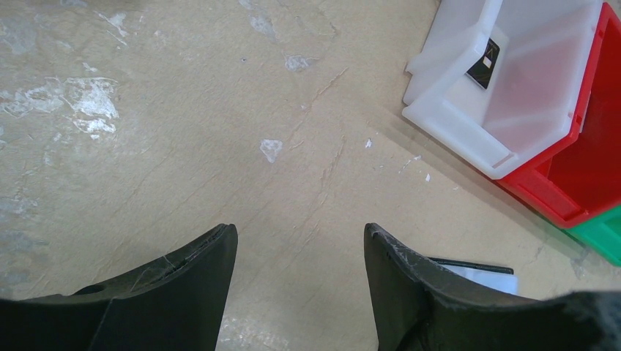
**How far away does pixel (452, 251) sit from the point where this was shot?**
About 11.9 inches.

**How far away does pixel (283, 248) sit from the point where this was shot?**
About 9.1 inches.

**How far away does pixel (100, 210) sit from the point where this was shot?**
About 7.3 inches.

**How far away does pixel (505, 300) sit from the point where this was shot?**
About 2.5 inches.

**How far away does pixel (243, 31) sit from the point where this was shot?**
About 8.8 inches.

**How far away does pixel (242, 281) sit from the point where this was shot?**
About 8.6 inches.

